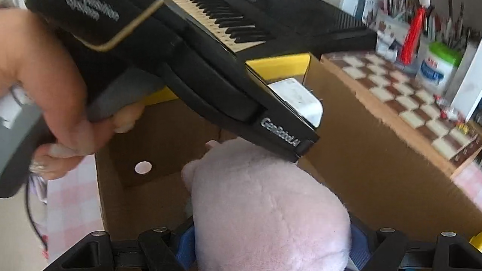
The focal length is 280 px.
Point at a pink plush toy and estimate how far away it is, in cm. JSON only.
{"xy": [272, 223], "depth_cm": 10.0}
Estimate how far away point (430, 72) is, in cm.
49.2
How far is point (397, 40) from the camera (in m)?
0.61
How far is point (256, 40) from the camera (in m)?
0.52
